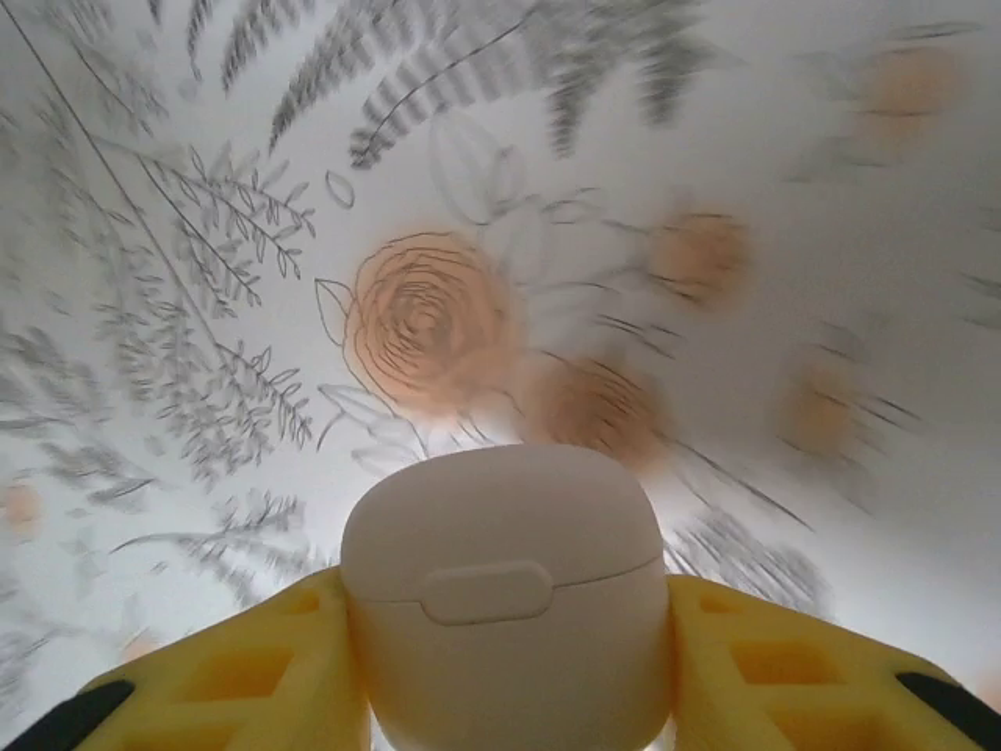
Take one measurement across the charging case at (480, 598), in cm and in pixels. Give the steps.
Real size ≈ 4.2 cm
Edge pixels: (349, 598), (667, 598)
Size in pixels = 667 − 349 = 318 px
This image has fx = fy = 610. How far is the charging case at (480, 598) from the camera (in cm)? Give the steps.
Depth = focal length × real size / size in pixels = 610 × 4.2 / 318 = 8.1 cm
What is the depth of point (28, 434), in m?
0.17
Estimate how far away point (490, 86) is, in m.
0.12
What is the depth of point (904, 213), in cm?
10.6
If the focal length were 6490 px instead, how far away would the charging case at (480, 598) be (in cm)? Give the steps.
Depth = focal length × real size / size in pixels = 6490 × 4.2 / 318 = 85.7 cm
